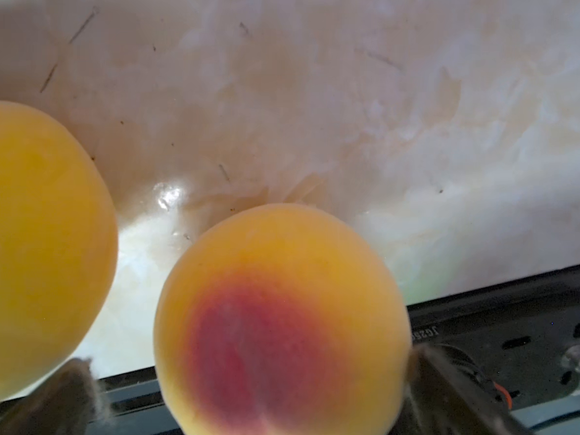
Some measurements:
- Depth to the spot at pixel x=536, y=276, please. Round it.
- 20 cm or so.
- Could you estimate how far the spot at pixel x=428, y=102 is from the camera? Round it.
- I'd say 14 cm.
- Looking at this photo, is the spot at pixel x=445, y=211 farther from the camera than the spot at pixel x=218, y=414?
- yep
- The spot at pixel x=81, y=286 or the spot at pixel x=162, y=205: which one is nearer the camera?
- The spot at pixel x=81, y=286, I think.
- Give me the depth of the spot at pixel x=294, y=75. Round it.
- Roughly 12 cm from the viewpoint.
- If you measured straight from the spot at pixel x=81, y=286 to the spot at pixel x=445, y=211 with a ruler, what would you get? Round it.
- Somewhere around 15 cm.
